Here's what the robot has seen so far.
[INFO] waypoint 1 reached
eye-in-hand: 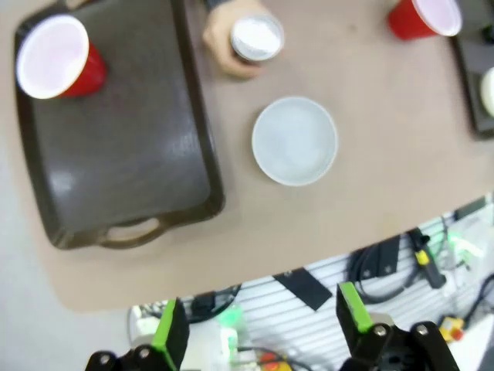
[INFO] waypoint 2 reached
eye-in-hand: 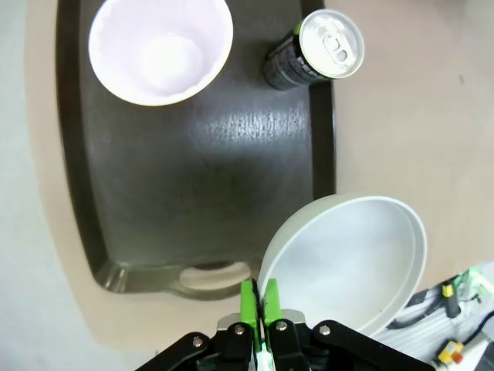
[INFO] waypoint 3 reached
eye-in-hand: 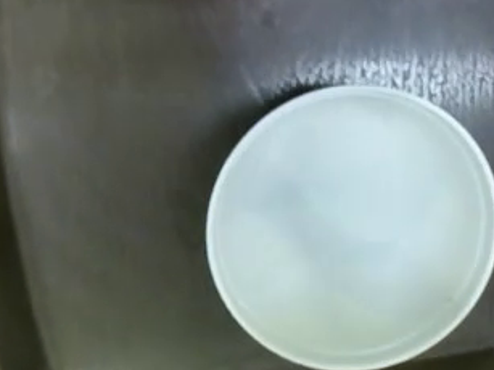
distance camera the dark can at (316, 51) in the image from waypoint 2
0.18 m
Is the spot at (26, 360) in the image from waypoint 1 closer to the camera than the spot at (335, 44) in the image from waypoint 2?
Nope
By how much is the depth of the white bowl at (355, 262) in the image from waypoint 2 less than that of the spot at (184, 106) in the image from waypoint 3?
0.10 m
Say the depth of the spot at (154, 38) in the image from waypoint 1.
0.34 m
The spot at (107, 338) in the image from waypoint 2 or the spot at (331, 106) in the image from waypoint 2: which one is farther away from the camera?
The spot at (107, 338) in the image from waypoint 2
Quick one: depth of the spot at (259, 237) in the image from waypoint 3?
0.27 m
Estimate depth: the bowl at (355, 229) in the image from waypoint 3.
0.28 m
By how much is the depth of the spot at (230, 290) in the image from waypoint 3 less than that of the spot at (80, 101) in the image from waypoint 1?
0.07 m
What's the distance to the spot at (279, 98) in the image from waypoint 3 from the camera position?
0.26 m
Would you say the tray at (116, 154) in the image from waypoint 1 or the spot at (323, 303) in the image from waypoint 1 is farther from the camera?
The spot at (323, 303) in the image from waypoint 1
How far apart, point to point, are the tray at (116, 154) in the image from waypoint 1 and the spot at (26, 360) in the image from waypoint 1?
0.91 m
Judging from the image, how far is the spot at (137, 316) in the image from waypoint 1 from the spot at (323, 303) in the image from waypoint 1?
0.43 m
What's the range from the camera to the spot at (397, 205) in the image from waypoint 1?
0.42 m
